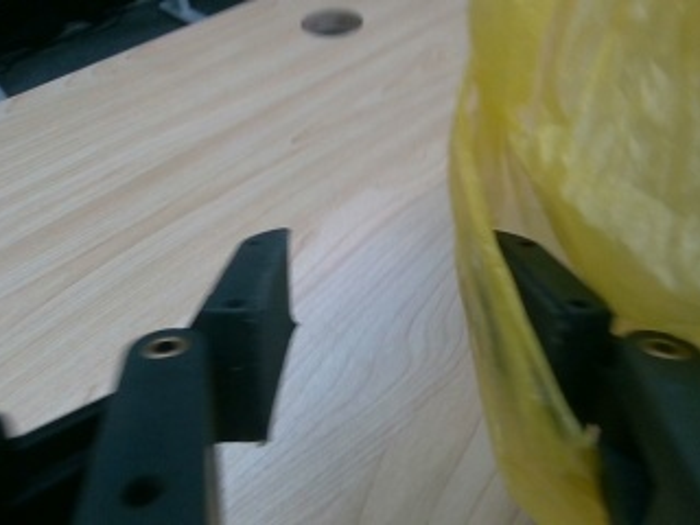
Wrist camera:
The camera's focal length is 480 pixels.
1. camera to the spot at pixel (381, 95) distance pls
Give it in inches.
12.0 in
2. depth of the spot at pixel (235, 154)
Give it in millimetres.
269 mm
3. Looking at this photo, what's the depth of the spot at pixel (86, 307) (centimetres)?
20.4 cm
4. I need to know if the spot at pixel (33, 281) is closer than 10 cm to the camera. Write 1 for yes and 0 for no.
0
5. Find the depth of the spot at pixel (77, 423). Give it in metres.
0.066 m
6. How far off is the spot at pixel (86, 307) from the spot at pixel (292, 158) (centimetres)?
12.8 cm
